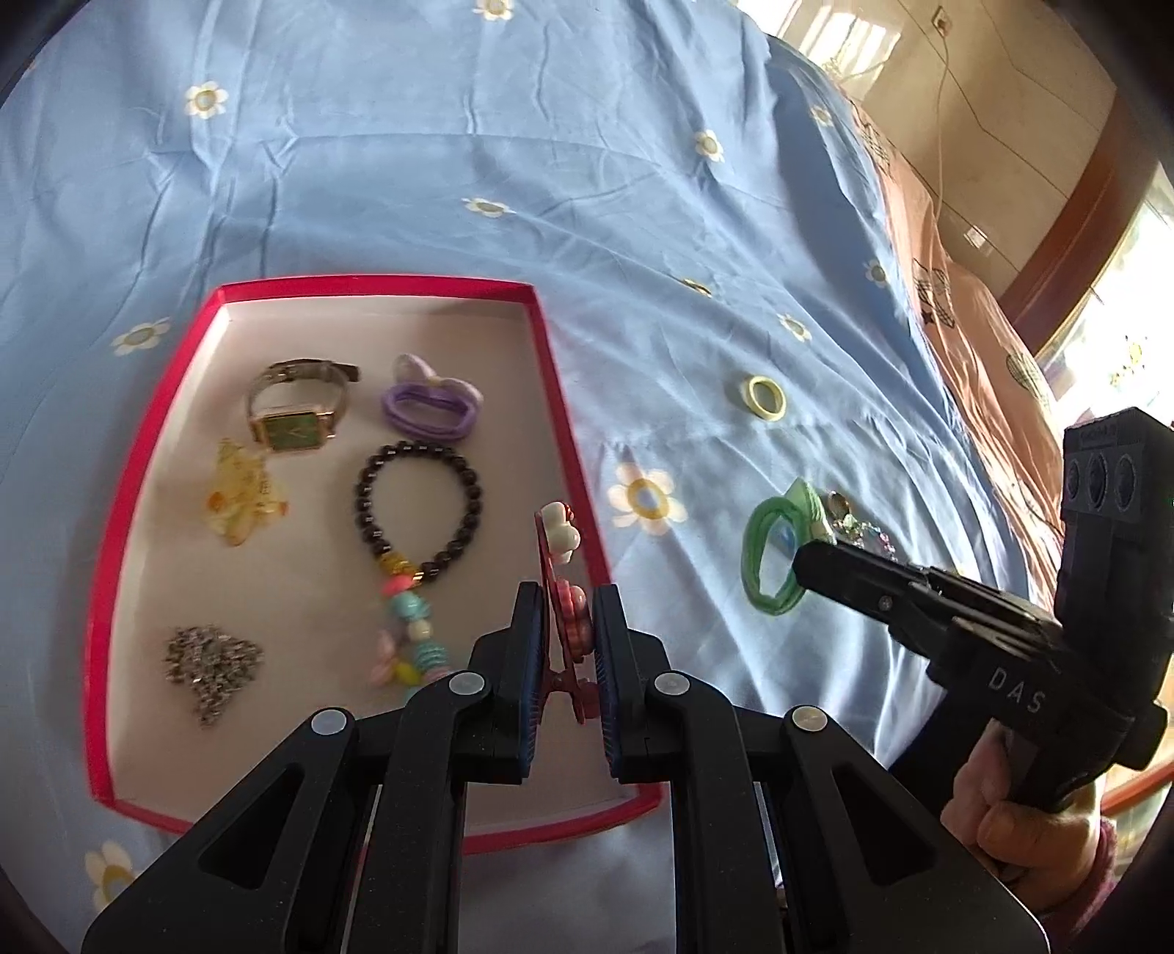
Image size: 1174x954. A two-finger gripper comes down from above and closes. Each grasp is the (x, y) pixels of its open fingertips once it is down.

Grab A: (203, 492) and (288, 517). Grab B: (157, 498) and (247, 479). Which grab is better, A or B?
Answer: A

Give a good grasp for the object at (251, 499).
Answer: [[205, 492], [292, 506]]

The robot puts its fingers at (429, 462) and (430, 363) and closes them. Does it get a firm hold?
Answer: Yes

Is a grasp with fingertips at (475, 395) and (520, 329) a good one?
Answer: No

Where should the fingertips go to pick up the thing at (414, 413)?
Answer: [[392, 459], [460, 365]]

